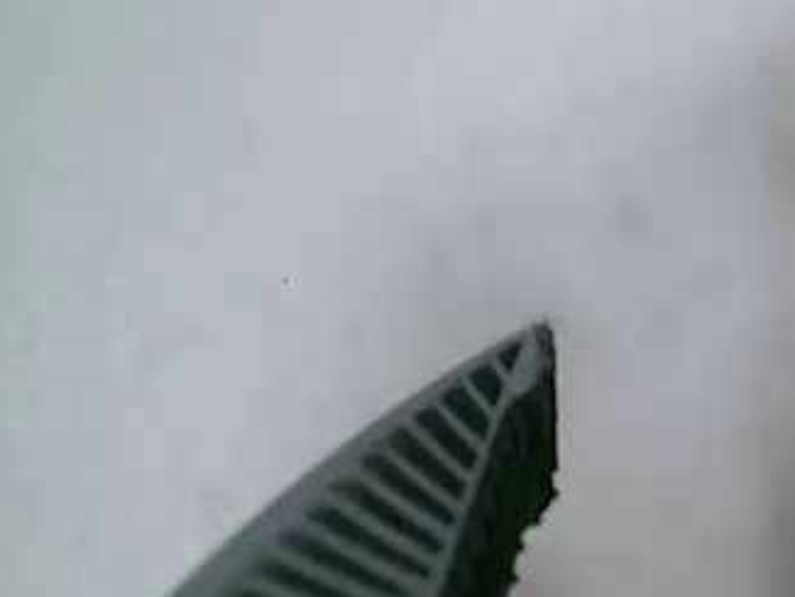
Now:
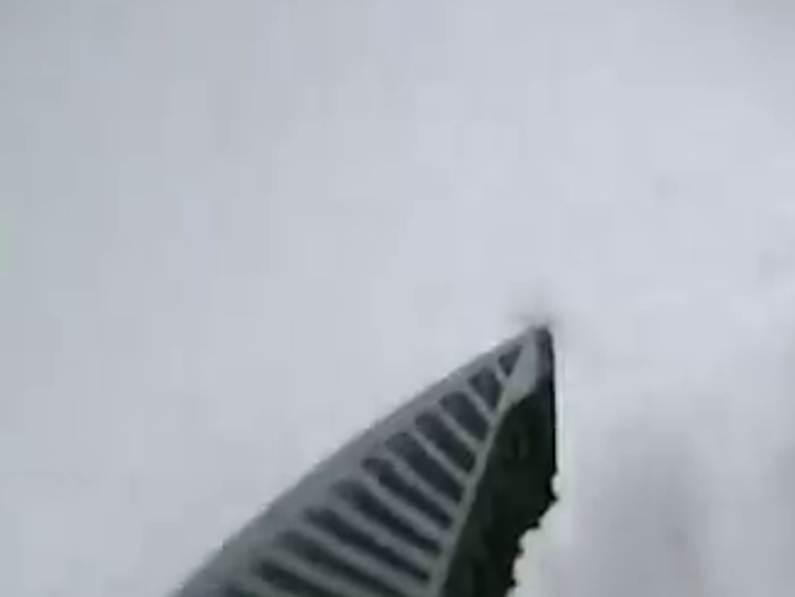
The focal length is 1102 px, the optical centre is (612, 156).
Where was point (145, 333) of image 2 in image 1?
[180, 92]
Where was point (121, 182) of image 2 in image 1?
out of view
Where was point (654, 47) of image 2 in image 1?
out of view
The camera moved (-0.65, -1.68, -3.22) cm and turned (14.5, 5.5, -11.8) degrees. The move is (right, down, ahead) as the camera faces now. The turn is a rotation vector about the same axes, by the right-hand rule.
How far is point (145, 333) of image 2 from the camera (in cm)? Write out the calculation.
In image 1: (180, 92)
Lens distortion: small
With the camera's turn undone = (180, 92) rotated by (-14.5, -5.5, 11.8) degrees = (44, 271)
Disparity in x = 44 - 145 = -101 px
Pixels from centre = 44 - 612 = -568 px
Depth = (focal length · move right - pixels from centre · move ahead) / disparity = (1102 · (-0.65) - (-568) · (-3.22)) / (-101) = (-716.3 - 1828.96) / (-101) = -2545.26 / (-101) = 25.2 cm
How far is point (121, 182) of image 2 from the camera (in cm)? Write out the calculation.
In image 1: out of view, so can't triangulate
Depth by eye ≈ 28.6 cm
